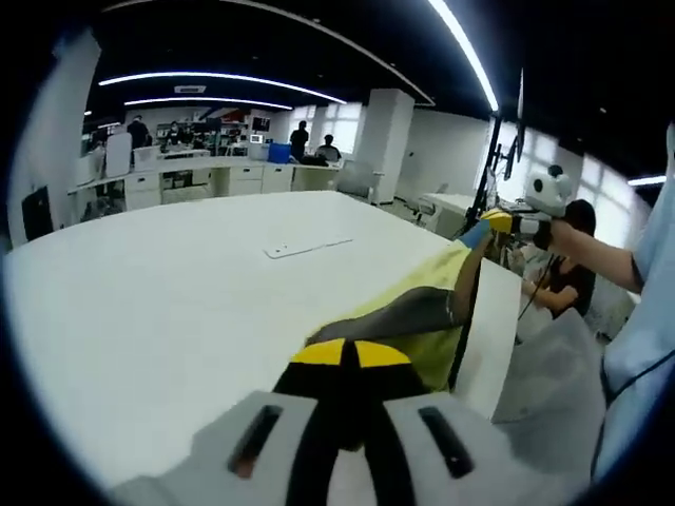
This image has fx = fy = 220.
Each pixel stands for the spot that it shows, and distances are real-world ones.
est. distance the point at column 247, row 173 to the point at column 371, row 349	2.46 meters
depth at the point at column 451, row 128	4.30 meters
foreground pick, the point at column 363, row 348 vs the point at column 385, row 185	the point at column 363, row 348
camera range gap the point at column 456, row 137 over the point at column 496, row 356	3.96 meters
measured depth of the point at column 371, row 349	0.10 meters
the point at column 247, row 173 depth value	2.13 meters
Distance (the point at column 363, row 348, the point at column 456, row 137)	5.55 meters
